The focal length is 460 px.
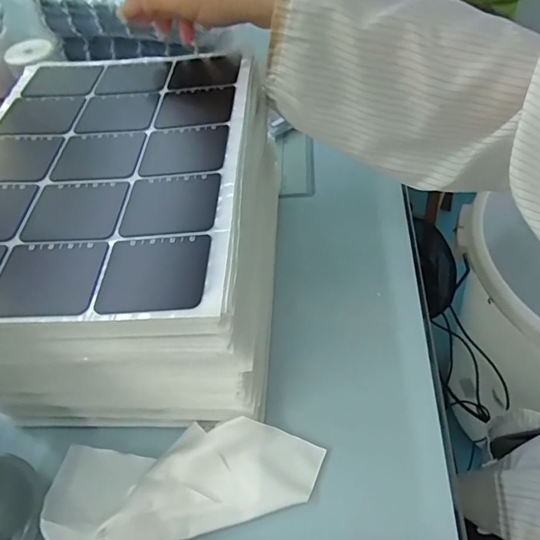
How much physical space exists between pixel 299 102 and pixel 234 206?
0.139 meters

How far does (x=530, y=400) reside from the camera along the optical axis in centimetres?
67.0

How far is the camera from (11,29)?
68.6 cm

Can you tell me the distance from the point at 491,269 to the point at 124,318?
569mm

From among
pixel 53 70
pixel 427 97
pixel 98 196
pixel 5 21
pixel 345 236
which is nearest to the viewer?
pixel 98 196

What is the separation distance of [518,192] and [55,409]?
1.194 feet

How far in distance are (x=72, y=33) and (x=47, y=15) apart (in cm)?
3.7

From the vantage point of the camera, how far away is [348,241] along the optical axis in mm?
514

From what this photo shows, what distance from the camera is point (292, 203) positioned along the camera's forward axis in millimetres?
510

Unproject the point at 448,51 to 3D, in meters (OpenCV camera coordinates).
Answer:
(0.125, -0.152, 0.324)

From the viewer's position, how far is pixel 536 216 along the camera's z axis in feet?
1.046

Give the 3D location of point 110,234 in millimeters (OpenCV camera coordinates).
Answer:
(-92, -20, 273)

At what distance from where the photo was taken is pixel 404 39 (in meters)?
0.323

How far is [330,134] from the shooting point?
0.380m

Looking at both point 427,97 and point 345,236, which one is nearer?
point 427,97

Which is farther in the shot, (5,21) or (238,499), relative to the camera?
(5,21)

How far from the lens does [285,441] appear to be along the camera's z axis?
1.053 ft

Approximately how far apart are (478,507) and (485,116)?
317mm

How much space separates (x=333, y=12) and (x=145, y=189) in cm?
17.8

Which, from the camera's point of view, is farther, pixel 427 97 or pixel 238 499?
pixel 427 97

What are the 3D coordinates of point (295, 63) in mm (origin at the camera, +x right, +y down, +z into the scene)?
(20, -152, 350)

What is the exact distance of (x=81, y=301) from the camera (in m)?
0.244

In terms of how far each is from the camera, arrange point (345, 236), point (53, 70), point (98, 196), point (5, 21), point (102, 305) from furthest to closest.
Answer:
point (5, 21), point (345, 236), point (53, 70), point (98, 196), point (102, 305)
